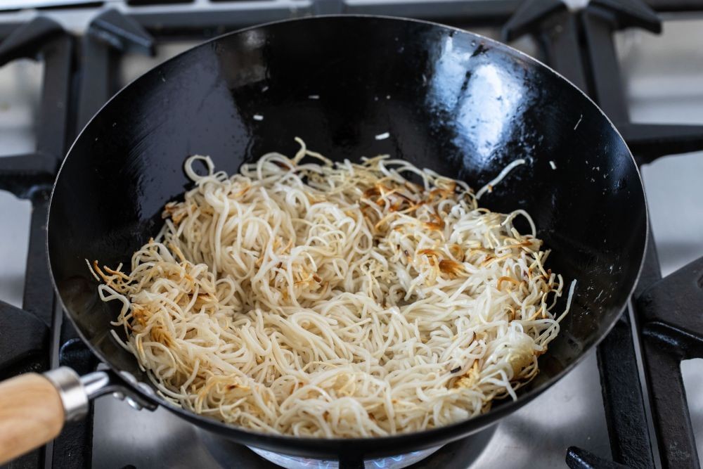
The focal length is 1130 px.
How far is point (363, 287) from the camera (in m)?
0.757
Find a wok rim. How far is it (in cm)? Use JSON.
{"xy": [391, 439], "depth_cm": 59.6}
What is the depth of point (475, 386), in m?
0.687
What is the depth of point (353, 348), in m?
0.721
